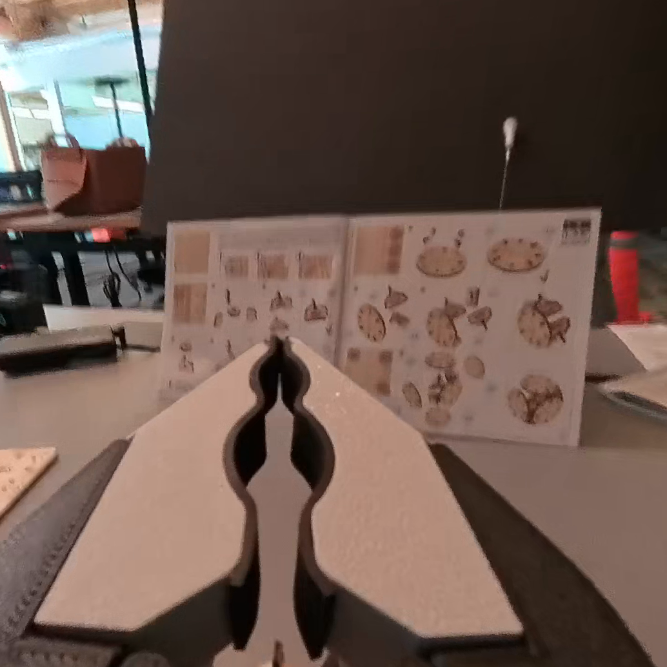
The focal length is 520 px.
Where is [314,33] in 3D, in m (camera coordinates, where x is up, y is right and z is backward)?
(0.256, -0.024, -0.490)

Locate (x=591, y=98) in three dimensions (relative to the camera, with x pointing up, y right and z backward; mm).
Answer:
(166, 182, -426)

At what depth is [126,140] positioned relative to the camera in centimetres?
245.8

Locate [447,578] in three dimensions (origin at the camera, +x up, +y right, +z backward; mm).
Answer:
(-34, 15, -69)

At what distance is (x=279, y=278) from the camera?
17.86 inches

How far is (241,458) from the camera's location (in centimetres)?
9.7

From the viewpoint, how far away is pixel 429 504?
8.1 cm

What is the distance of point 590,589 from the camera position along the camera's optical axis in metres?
0.070

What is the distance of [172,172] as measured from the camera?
1.681ft

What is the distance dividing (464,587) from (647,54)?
1.523 ft

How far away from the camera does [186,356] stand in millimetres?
478

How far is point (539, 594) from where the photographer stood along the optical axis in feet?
0.225

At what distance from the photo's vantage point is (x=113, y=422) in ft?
1.436
